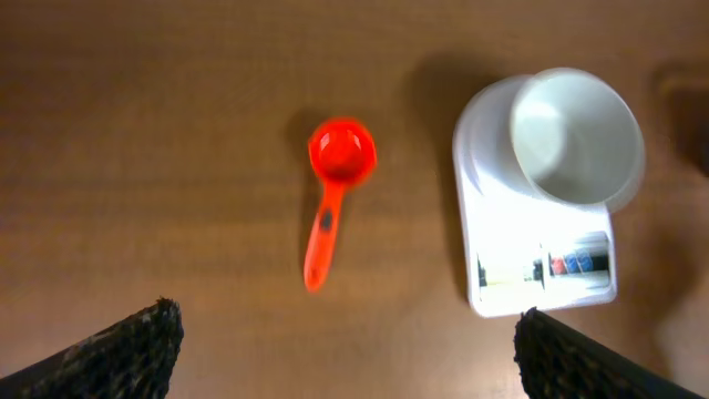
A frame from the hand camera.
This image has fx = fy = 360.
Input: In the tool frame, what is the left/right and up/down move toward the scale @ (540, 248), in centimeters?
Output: 17.6 centimetres to the right, then 11.9 centimetres down
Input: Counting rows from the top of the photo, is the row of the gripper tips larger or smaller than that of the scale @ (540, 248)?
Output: larger
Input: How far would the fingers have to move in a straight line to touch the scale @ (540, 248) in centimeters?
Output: 30.2 centimetres
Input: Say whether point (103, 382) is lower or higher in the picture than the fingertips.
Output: lower
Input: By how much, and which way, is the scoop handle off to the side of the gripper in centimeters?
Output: 2.7 centimetres to the left
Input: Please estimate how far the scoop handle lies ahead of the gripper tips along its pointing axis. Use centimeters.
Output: 20.2 centimetres
